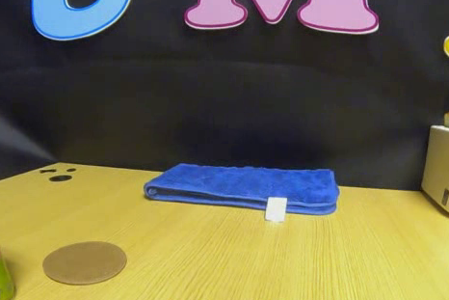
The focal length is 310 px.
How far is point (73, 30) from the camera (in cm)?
59.2
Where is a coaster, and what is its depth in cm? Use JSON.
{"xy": [84, 262], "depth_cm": 32.2}
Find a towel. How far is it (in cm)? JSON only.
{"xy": [242, 185], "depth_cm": 62.2}
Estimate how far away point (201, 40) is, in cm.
59.3
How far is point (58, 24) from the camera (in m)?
0.583
